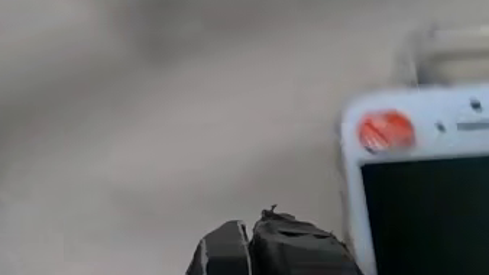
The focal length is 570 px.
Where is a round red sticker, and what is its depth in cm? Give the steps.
Position in the image: (384, 130)
Endpoints: (357, 134), (413, 127)
Size in pixels = sqrt((413 - 357)^2 + (134 - 127)^2) = 56 px
Actual size ≈ 1.2 cm
Depth = focal length * actual size / size in pixels = 570 * 1.2 / 56 = 12.2 cm
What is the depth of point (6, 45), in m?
0.16
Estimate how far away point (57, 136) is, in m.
0.14
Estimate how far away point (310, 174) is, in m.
0.13
